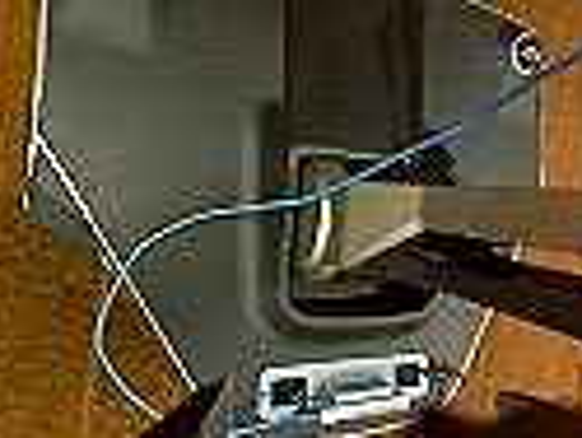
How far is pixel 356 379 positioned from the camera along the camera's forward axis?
1.641 feet

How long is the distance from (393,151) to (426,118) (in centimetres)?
5.5

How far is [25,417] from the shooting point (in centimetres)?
63.5

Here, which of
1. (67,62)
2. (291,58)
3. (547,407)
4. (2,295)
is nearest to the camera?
(547,407)

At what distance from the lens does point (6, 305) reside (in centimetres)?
61.6

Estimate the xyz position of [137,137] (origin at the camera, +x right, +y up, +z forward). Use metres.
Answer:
(-0.141, 0.075, 0.390)

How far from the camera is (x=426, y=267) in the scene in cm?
30.6

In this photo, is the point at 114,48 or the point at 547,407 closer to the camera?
the point at 547,407

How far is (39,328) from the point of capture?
0.633 m

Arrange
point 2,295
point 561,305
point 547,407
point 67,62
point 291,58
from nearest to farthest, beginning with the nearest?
1. point 547,407
2. point 561,305
3. point 67,62
4. point 291,58
5. point 2,295

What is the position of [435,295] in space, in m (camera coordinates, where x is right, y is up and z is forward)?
(0.168, -0.090, 0.491)

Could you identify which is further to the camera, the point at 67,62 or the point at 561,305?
the point at 67,62

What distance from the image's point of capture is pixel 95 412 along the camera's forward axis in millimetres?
669

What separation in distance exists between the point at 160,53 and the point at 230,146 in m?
0.107

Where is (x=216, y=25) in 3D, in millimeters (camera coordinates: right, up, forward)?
(-74, 191, 418)

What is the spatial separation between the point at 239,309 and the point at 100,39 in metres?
0.287

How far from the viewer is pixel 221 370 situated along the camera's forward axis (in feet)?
1.429

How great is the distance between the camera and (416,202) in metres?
0.298

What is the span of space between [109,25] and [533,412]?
42.2 centimetres

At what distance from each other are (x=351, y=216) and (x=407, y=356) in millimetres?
269

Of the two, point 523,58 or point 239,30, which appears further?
point 523,58

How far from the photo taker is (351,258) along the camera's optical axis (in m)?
0.343

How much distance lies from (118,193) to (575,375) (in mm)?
1310
